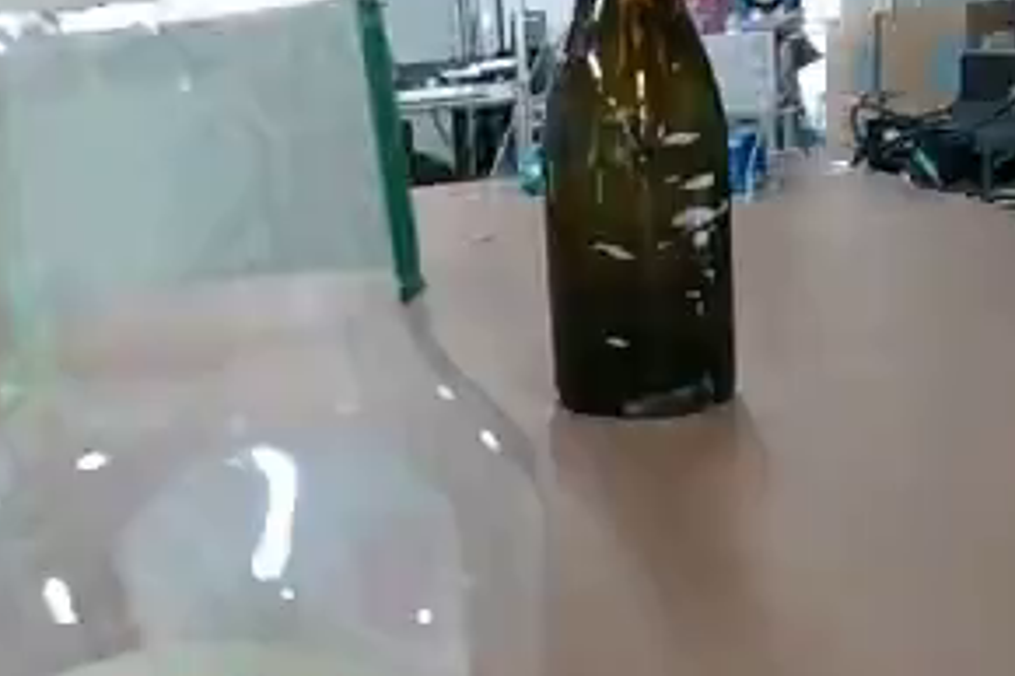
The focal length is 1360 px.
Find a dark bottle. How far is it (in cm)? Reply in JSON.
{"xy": [638, 120], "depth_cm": 59.3}
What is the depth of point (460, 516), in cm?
12.0
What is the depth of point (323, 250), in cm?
11.1
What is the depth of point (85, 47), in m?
0.105
